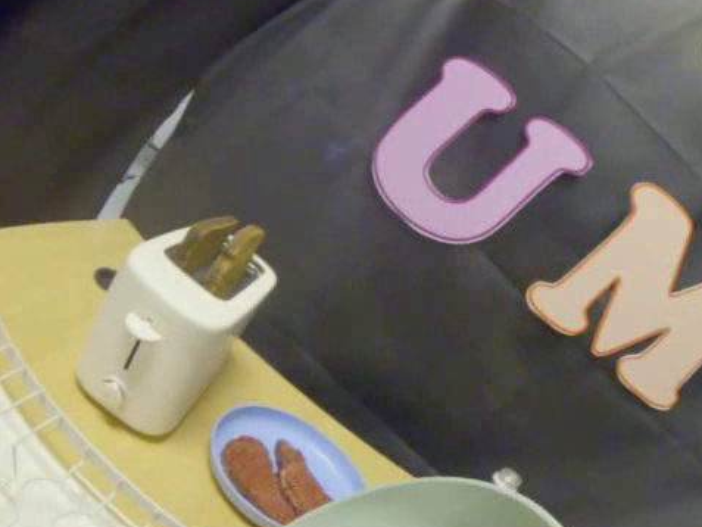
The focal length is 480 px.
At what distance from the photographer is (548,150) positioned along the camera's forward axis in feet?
2.346

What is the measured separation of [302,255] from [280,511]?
0.481 metres

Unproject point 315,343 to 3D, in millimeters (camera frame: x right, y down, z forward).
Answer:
(-63, 150, 827)

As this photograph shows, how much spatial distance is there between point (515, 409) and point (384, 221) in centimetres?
41.5

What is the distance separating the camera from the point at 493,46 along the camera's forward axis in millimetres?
751

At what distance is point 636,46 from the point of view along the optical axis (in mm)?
683

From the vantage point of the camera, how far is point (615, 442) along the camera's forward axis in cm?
66.2

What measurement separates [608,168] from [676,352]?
1.231 feet

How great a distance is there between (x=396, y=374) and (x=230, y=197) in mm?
478

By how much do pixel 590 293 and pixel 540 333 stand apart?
109 mm

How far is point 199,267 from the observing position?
0.493 meters

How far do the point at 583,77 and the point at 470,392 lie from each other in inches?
25.21

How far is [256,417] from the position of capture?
583 millimetres

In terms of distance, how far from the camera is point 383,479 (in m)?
0.644

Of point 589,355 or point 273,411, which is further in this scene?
point 589,355

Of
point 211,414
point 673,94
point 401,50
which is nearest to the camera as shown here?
point 211,414

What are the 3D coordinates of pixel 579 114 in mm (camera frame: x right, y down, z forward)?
(336, -297, 705)

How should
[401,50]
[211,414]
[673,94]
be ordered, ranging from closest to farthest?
1. [211,414]
2. [673,94]
3. [401,50]

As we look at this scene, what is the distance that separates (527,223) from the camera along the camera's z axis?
0.721m

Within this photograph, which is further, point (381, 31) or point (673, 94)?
point (381, 31)

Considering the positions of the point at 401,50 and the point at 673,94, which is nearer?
the point at 673,94

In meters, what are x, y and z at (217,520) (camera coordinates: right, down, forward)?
(-0.170, 0.267, 0.423)

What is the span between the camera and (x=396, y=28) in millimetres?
802
